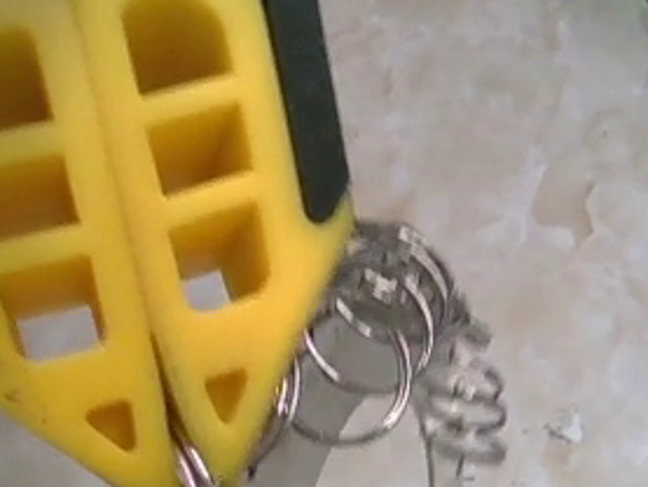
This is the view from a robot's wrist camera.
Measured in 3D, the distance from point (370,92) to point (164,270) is 42 cm.
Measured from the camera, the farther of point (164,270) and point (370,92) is point (370,92).
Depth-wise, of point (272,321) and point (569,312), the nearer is point (272,321).
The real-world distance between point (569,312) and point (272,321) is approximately 32 cm.
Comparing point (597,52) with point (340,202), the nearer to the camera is point (340,202).
